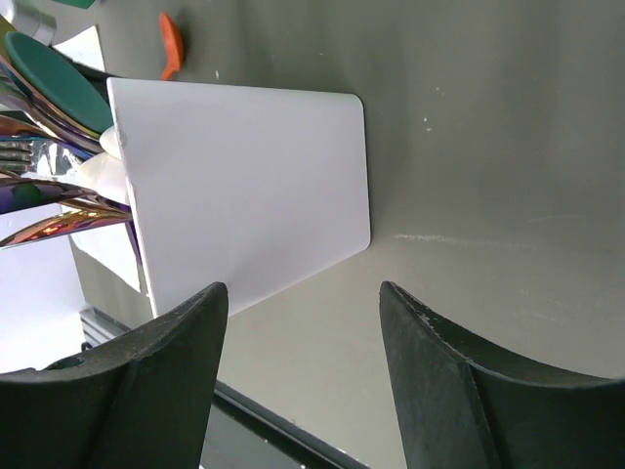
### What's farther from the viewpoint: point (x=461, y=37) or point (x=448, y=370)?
point (x=461, y=37)

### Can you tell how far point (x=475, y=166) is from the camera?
about 7.0 in

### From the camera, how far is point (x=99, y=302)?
about 27.4 in

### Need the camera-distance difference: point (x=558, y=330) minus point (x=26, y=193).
about 1.5 in

